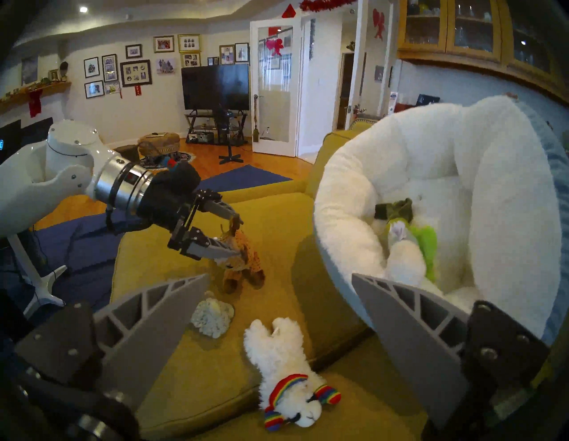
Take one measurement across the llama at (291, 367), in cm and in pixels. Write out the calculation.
Physical span ≈ 15.9 cm
Endpoints: (278, 317), (307, 427)
Apparent span = √((307 - 278)² + (427 - 317)²) = 114 px
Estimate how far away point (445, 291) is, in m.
0.348
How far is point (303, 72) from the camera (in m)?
2.985
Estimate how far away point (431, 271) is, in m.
0.348
